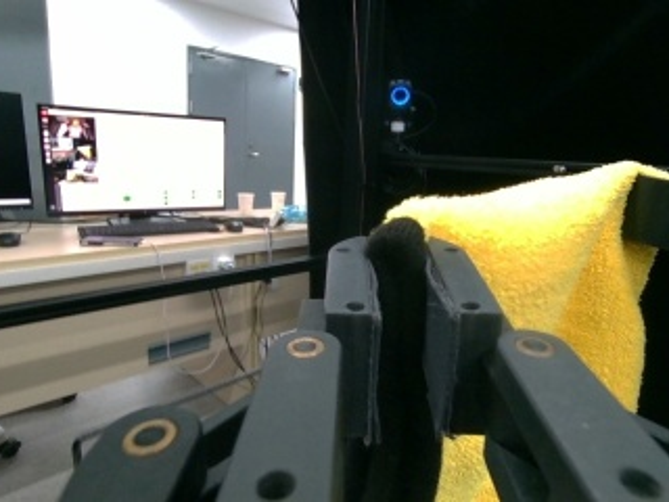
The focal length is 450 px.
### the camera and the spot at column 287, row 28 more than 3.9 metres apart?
yes

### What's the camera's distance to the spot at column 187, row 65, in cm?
431.3 centimetres

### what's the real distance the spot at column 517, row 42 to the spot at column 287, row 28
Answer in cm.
433.7 centimetres

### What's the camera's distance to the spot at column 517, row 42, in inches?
45.0 inches

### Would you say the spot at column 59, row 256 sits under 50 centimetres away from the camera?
no

